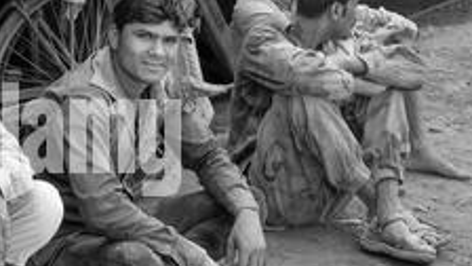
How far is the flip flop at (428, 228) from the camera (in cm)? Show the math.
Edge pixels: (403, 212), (447, 246)
Physical span ≈ 21.3 cm
Span in pixels = sqrt((447 - 403)^2 + (246 - 212)^2) = 56 px
Focal length ≈ 1490 px
Distance from the camera = focal length * physical span / span in pixels = 1490 * 21.3 / 56 = 566.7 cm
